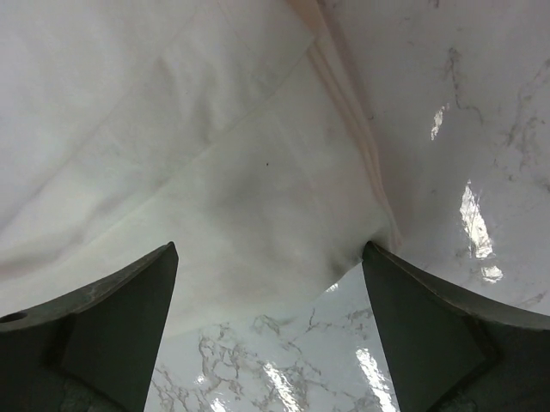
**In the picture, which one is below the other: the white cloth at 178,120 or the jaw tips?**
The jaw tips.

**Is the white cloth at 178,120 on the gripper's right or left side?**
Left.

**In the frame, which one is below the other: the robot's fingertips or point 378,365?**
Point 378,365.

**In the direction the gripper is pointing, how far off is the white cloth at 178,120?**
5 centimeters.

